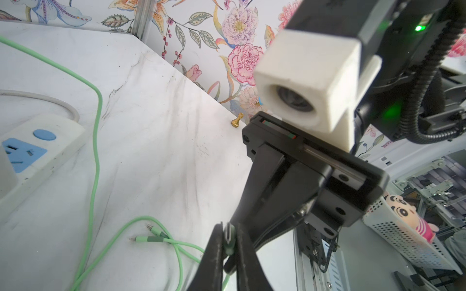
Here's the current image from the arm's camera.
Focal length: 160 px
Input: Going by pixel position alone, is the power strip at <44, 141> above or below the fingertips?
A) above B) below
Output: A)
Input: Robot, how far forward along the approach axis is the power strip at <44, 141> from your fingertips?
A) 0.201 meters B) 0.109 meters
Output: B)
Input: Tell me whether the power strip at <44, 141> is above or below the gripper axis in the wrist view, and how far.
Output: 0.001 meters up
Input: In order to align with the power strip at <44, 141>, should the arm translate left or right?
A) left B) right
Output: A)
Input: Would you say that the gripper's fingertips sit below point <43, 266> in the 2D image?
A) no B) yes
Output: A)
